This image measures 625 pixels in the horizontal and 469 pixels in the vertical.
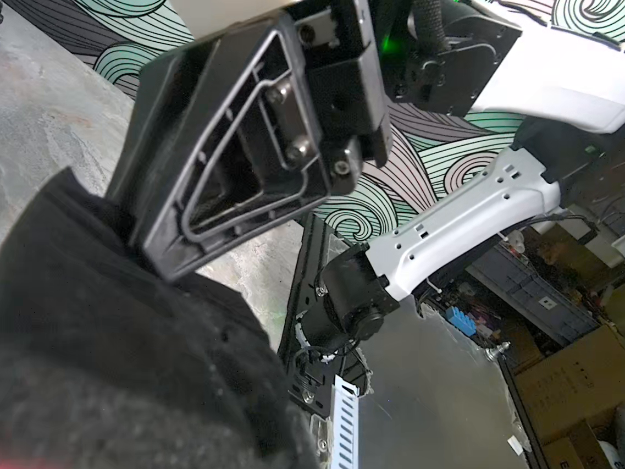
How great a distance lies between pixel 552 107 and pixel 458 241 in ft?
0.52

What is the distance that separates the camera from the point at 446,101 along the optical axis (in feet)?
0.79

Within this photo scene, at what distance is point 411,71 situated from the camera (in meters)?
0.23

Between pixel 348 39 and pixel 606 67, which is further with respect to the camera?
pixel 606 67

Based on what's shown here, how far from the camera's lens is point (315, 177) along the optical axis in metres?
0.15

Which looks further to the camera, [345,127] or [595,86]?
[595,86]

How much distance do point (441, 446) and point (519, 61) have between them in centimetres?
50.1

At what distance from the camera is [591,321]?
6.760 ft

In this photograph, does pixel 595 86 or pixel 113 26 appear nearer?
pixel 595 86

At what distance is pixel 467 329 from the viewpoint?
875mm

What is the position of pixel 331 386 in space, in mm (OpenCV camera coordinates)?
(20, 179, 488)

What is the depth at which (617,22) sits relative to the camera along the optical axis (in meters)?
0.58

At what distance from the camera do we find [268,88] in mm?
121

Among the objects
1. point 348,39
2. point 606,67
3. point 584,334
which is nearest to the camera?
point 348,39

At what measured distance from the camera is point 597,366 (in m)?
1.94

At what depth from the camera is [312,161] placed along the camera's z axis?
5.71 inches

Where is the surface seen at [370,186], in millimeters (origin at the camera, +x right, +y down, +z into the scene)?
(108, -89, 742)

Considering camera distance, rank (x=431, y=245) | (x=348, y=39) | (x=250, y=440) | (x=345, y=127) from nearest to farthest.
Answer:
(x=250, y=440) → (x=348, y=39) → (x=345, y=127) → (x=431, y=245)

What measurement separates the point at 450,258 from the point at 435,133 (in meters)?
0.32

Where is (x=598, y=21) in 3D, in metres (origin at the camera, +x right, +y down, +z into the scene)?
(0.414, -0.295, 0.577)

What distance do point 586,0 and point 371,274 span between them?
1.642ft

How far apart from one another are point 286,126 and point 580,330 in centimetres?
243.7

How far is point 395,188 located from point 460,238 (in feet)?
1.08
